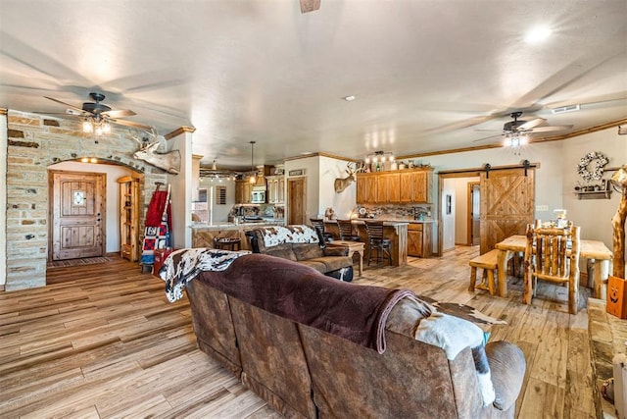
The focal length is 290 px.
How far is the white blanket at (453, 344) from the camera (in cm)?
101.4
